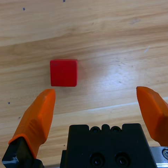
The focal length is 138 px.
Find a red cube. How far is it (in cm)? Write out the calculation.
Pixel: (64, 72)
Edge pixels: (50, 72), (77, 72)
Size in pixels = 77 − 50 = 27 px
Actual size ≈ 4.1 cm
Depth = focal length × actual size ÷ size in pixels = 138 × 4.1 ÷ 27 = 21.0 cm
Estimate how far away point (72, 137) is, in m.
0.074
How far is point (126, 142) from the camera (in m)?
0.071
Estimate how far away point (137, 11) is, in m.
0.230
